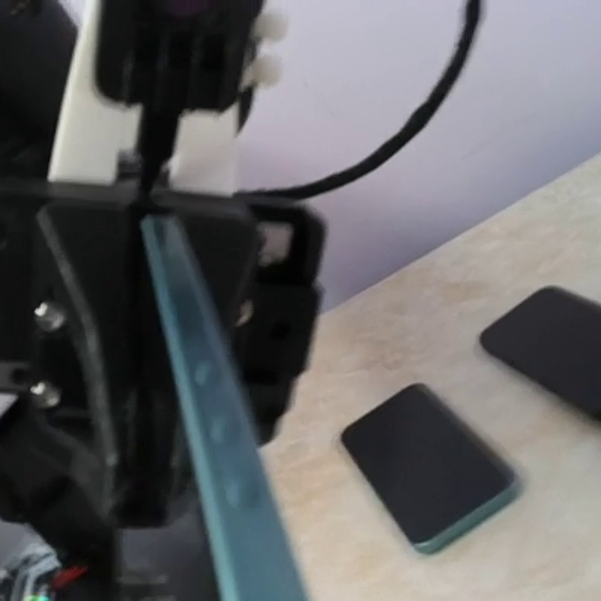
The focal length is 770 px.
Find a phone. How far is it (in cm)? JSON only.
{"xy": [436, 477], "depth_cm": 43.3}
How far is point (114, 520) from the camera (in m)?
0.134
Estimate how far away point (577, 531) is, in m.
0.356
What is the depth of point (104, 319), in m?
0.154
